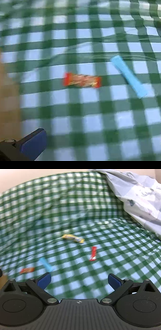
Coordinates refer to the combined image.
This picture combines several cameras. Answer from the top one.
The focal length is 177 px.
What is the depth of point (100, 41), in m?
0.404
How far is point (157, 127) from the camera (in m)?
0.325
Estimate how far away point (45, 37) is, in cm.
39.2
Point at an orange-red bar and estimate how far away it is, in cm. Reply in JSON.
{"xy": [82, 80], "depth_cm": 35.1}
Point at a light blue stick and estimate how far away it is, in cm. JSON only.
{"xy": [129, 76], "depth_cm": 36.9}
